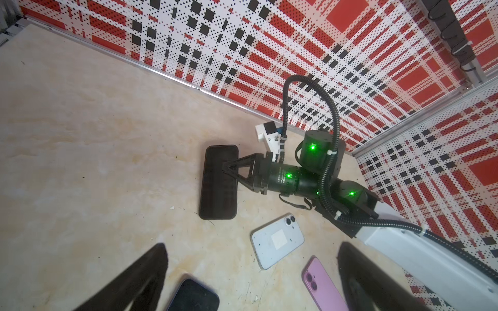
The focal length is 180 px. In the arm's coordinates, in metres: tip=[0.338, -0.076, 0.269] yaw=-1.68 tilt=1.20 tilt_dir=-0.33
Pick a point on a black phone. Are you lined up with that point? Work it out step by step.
Black phone: pixel (218, 193)
Spot straight below the gripper: (167, 288)
Gap right in the image ≈ 0.058 m
Gap up in the image ≈ 0.156 m
Image right, in the arm's axes = (cos(yaw), sin(yaw)) = (cos(-1.68), sin(-1.68)) = (-0.109, -0.994)
Image up, in the arm's axes = (-sin(yaw), cos(yaw)) = (0.994, -0.109)
Move = gap right · image right + gap up · image up = 0.058 · (-0.109, -0.994) + 0.156 · (0.994, -0.109) = (0.149, -0.075) m
New position = tip + move = (0.338, -0.076) + (0.149, -0.075) = (0.487, -0.151) m
Length of the move = √(0.149² + (-0.075)²) = 0.167 m
Lined up (within 0.02 m)? 0.167 ≥ 0.02, so no
